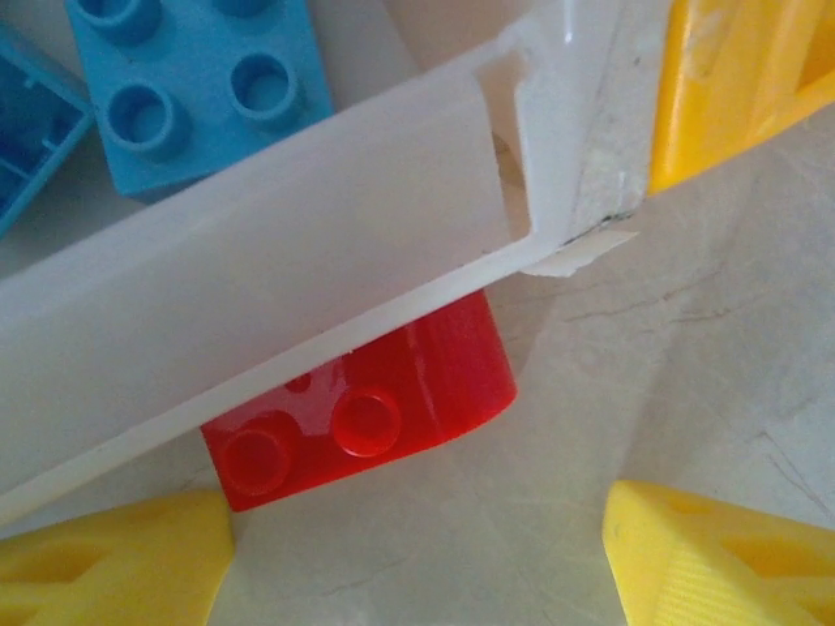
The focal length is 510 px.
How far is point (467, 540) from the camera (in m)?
0.094
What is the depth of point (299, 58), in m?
0.070
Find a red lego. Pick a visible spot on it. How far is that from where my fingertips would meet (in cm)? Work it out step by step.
Where the fingertips would meet: pixel (414, 508), depth ≈ 9.3 cm
Red lego: pixel (433, 378), depth ≈ 7.3 cm
Forward = object depth - fingertip depth = 7.3 - 9.3 = -2.0 cm
Right of the fingertips ≈ 0.3 cm
Down from the fingertips ≈ -2.6 cm
Distance = sqrt(forward^2 + right^2 + down^2) = sqrt((-2.0)^2 + 0.3^2 + (-2.6)^2) = 3.3 cm
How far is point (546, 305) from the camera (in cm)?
9.2
